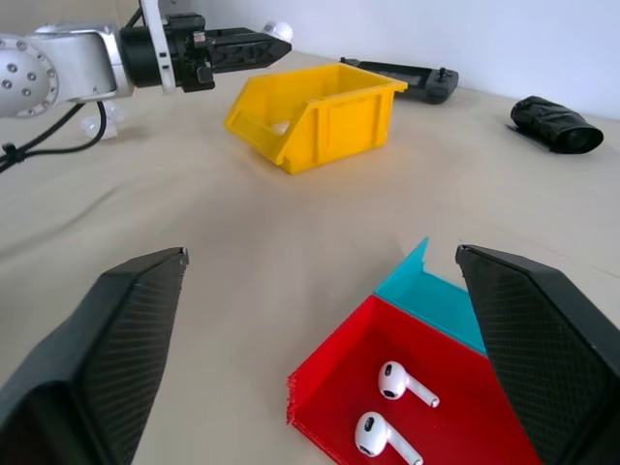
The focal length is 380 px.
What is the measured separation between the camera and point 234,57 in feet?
1.083

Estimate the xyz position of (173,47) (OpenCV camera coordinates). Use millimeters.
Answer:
(-106, -147, 307)

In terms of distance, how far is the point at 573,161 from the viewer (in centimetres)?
46.4

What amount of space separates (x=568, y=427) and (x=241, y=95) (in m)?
0.458

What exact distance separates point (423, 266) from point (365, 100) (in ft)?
0.724

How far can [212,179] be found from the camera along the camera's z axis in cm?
41.3

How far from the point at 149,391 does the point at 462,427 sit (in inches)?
7.09

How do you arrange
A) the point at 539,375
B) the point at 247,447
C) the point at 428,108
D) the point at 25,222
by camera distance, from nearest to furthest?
1. the point at 539,375
2. the point at 247,447
3. the point at 25,222
4. the point at 428,108

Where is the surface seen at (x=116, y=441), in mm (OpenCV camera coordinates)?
(-31, 35, 63)

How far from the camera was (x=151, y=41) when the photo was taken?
30.1 cm

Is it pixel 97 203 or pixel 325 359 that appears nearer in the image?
pixel 325 359

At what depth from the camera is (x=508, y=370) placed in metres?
0.078

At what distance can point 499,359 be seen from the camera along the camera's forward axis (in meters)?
0.082

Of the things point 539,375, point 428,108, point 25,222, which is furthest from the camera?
point 428,108

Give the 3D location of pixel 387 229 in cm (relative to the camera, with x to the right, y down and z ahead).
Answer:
(7.3, -0.1, 34.4)

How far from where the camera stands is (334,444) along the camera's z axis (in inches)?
7.51

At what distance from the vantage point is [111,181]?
0.403 metres

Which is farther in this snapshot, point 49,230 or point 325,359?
point 49,230

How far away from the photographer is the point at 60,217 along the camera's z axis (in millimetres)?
348

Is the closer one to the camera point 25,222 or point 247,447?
point 247,447

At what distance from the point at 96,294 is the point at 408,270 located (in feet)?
0.745

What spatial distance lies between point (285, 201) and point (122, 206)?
15.7 cm
